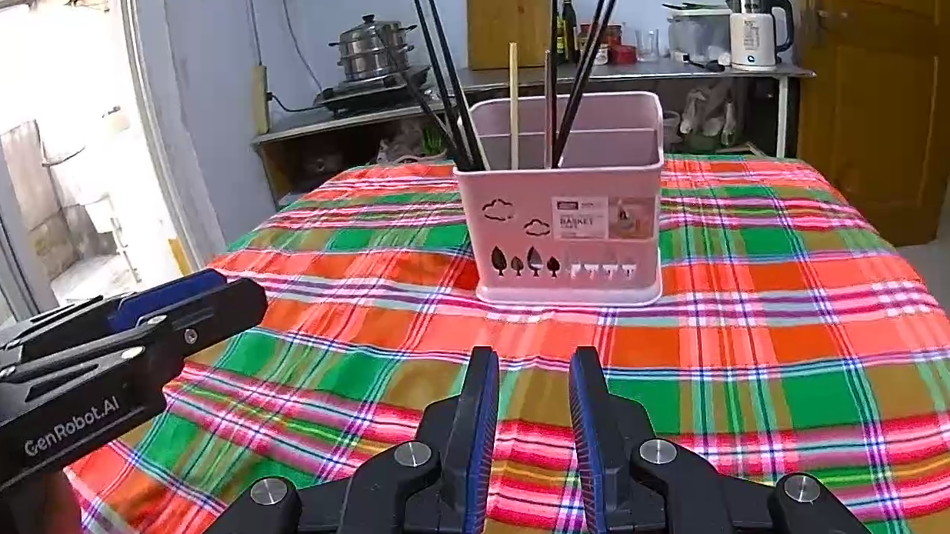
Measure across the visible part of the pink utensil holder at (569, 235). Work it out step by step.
True size: about 13.7 cm
Opposite edges: (462, 200), (659, 198)
Size in the image = sqrt((659 - 462)^2 + (200 - 198)^2) = 197 px
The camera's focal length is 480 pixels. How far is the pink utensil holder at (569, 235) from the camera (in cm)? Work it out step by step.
Depth = focal length * true size / size in the image = 480 * 13.7 / 197 = 33.4 cm
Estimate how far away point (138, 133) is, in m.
1.065
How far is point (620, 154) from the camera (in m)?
0.340
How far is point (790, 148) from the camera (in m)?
1.454
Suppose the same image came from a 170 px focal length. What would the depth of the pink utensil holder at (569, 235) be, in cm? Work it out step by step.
Depth = focal length * true size / size in the image = 170 * 13.7 / 197 = 11.8 cm
